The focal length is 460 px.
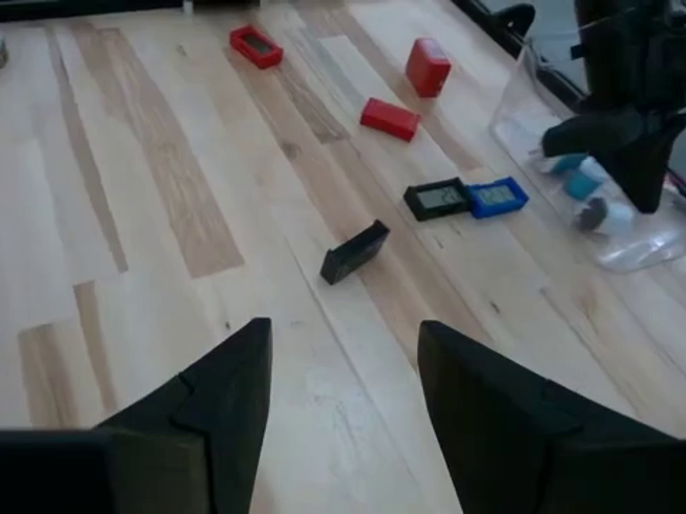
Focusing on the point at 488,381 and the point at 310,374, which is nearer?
the point at 488,381

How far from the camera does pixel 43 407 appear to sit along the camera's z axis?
292 mm

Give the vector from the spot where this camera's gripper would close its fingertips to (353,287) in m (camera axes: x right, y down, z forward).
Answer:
(0.007, 0.007, 0.294)

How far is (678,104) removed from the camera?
36.0 centimetres

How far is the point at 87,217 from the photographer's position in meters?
0.383

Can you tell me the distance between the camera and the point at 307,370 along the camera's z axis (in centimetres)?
35.1

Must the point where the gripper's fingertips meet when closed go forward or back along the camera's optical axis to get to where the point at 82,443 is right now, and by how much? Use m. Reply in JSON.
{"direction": "back", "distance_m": 0.076}

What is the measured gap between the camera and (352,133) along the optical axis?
0.519 m

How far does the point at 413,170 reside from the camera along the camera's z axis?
506mm

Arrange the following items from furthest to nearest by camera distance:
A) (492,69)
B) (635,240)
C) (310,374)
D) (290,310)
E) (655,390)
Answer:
1. (492,69)
2. (635,240)
3. (655,390)
4. (290,310)
5. (310,374)

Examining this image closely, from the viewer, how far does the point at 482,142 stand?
55.9 cm

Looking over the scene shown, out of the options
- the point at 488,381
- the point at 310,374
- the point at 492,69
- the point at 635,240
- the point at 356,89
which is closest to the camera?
the point at 488,381

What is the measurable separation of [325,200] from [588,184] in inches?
11.43

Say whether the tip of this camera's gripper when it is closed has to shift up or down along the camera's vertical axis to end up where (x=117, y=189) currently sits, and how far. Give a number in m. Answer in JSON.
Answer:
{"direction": "up", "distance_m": 0.081}

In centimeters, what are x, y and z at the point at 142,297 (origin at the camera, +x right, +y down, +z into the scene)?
(-15.8, 3.2, 35.3)

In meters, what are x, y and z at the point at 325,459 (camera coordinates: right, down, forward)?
(-0.013, 0.139, 0.318)

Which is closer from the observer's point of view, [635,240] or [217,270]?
[217,270]

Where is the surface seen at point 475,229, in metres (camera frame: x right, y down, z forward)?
(0.131, -0.028, 0.475)

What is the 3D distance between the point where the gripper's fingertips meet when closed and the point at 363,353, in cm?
26.8

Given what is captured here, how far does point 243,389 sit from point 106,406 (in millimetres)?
282

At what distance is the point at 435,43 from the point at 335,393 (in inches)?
17.60

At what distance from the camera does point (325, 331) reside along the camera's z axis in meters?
0.373

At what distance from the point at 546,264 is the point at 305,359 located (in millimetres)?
263

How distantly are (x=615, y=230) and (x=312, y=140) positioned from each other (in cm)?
33.6

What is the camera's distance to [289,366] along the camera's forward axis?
350 millimetres

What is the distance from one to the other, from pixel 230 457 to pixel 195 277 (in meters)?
0.323

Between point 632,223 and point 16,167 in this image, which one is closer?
point 16,167
